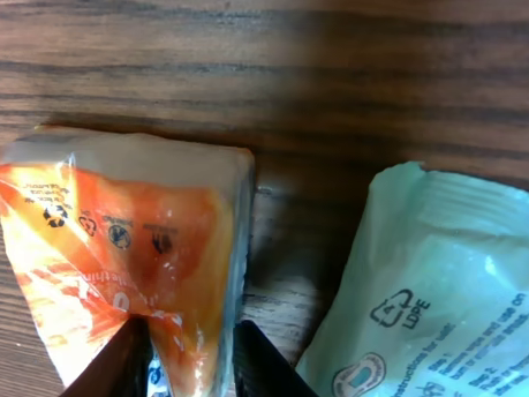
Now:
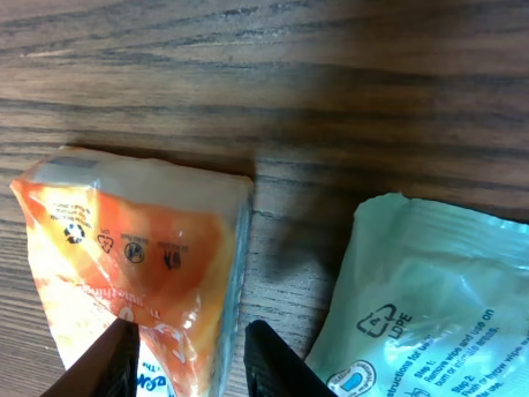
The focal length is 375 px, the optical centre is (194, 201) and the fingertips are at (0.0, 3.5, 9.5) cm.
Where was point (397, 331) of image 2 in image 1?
[412, 320]
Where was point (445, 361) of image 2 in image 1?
[465, 352]
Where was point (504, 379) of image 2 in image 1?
out of view
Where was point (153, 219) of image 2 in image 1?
[137, 198]
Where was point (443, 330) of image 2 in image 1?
[465, 318]
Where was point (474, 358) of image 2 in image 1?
[498, 348]
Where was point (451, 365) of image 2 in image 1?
[471, 356]
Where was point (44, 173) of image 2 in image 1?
[14, 153]
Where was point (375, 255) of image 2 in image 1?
[391, 234]
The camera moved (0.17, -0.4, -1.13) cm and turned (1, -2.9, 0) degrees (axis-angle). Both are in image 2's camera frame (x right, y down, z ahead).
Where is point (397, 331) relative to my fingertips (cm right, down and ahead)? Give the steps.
Match in image 1: (412, 320)
Lens distortion: small
Corrected for the turn = (412, 320) rotated by (-1, 2.9, 0) degrees = (440, 331)
Parallax in x = 440 - 397 = 43 px
Pixels from centre = 440 - 194 = 246 px
Depth = (focal length * move right - pixels from centre * move ahead) / parallax = (375 * 0.17 - 246 * (-1.13)) / 43 = (63.75 - (-277.98)) / 43 = 341.73 / 43 = 7.9 cm
Right of the camera = (x - centre x) * depth / focal length = (397 - 194) * 7.9 / 375 = 4.3 cm
Down from the camera = (y - centre y) * depth / focal length = (331 - 201) * 7.9 / 375 = 2.7 cm
Offset = (right, down, depth) - fingertips = (4.3, 2.7, 7.9) - (0.0, 3.5, 9.5) = (4.3, -0.8, -1.6) cm
Would closing now pinch that exact spot? maybe
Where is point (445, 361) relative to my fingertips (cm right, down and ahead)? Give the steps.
Match in image 1: (465, 352)
Lens distortion: small
Corrected for the turn = (465, 352) rotated by (-1, 2.9, 0) degrees = (497, 366)
Parallax in x = 497 - 445 = 52 px
Pixels from centre = 497 - 194 = 303 px
Depth = (focal length * move right - pixels from centre * move ahead) / parallax = (375 * 0.17 - 303 * (-1.13)) / 52 = (63.75 - (-342.39)) / 52 = 406.14 / 52 = 7.8 cm
Right of the camera = (x - centre x) * depth / focal length = (445 - 194) * 7.8 / 375 = 5.2 cm
Down from the camera = (y - centre y) * depth / focal length = (361 - 201) * 7.8 / 375 = 3.3 cm
Offset = (right, down, depth) - fingertips = (5.2, 3.3, 7.8) - (0.0, 3.5, 9.5) = (5.2, -0.2, -1.7) cm
Would closing now pinch that exact spot? no
